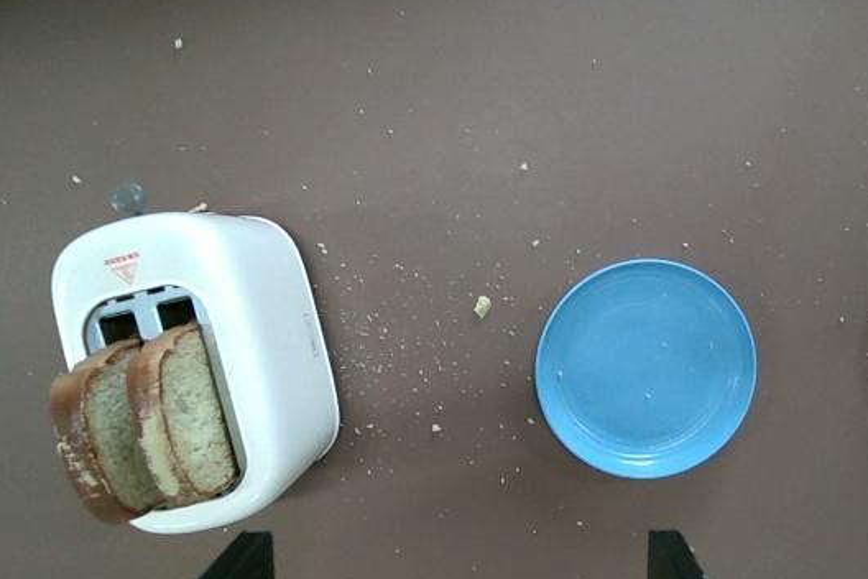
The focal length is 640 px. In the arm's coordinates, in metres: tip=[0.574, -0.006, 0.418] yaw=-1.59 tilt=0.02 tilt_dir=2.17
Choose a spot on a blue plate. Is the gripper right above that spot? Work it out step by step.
Blue plate: pixel (646, 365)
Spot straight below the gripper: (502, 324)
Gap right in the picture ≈ 0.133 m
Gap up in the picture ≈ -0.039 m
Picture right, in the arm's axes = (cos(yaw), sin(yaw)) = (cos(-1.59), sin(-1.59)) = (-0.019, -1.000)
Picture up, in the arm's axes = (-sin(yaw), cos(yaw)) = (1.000, -0.019)
Move = gap right × picture right + gap up × picture up = 0.133 × (-0.019, -1.000) + (-0.039) × (1.000, -0.019) = (-0.042, -0.132) m
New position = tip + move = (0.574, -0.006) + (-0.042, -0.132) = (0.532, -0.138) m
Distance to move = √((-0.042)² + (-0.132)²) = 0.139 m
Lined up (within 0.02 m)? 0.139 ≥ 0.02, so no
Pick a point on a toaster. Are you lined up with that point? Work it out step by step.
Toaster: pixel (142, 275)
Spot straight below the gripper: (502, 324)
Gap right in the picture ≈ -0.237 m
Gap up in the picture ≈ 0.058 m
Picture right, in the arm's axes = (cos(yaw), sin(yaw)) = (cos(-1.59), sin(-1.59)) = (-0.019, -1.000)
Picture up, in the arm's axes = (-sin(yaw), cos(yaw)) = (1.000, -0.019)
Move = gap right × picture right + gap up × picture up = -0.237 × (-0.019, -1.000) + 0.058 × (1.000, -0.019) = (0.063, 0.236) m
New position = tip + move = (0.574, -0.006) + (0.063, 0.236) = (0.637, 0.230) m
Distance to move = √(0.063² + 0.236²) = 0.244 m
Lined up (within 0.02 m)? 0.244 ≥ 0.02, so no
